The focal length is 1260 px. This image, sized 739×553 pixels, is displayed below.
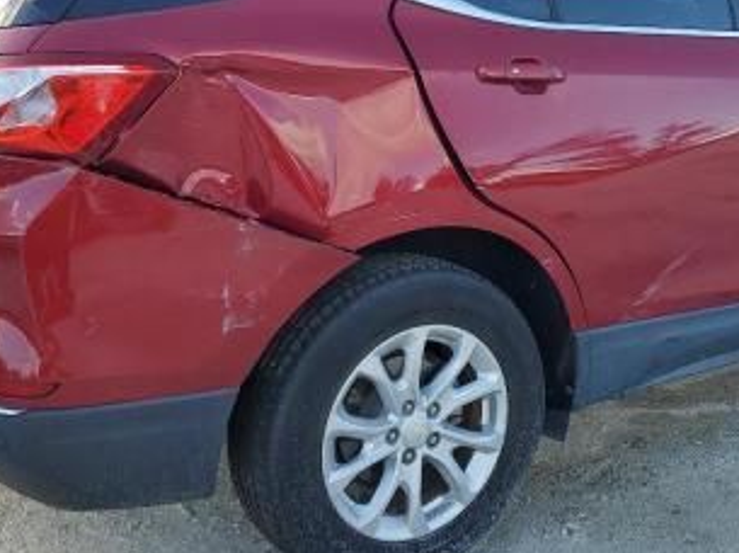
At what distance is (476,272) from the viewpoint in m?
3.27

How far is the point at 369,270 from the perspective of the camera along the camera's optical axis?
298 centimetres

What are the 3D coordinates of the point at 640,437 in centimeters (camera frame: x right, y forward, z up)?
(88, 408, -53)

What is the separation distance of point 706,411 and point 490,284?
146cm

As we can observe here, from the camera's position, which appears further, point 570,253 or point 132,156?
point 570,253

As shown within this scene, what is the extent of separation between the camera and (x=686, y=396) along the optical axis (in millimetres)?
4411

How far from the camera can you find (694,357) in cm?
365

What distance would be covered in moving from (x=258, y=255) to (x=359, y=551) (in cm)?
80

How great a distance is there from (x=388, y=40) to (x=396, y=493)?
111cm

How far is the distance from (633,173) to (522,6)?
1.77ft

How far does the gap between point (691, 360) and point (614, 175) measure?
70cm

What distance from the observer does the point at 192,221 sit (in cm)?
270

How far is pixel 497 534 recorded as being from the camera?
3453mm

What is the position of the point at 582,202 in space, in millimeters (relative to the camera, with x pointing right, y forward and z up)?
(553, 3238, 191)

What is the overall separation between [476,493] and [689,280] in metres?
0.89

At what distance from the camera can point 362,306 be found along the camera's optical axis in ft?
9.60

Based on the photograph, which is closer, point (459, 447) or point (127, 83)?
point (127, 83)

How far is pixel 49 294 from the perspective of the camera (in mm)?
2622

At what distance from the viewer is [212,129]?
2.70 meters

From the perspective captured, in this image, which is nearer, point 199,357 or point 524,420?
point 199,357

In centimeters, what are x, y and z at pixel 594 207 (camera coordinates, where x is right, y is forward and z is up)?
(59, 327, 18)
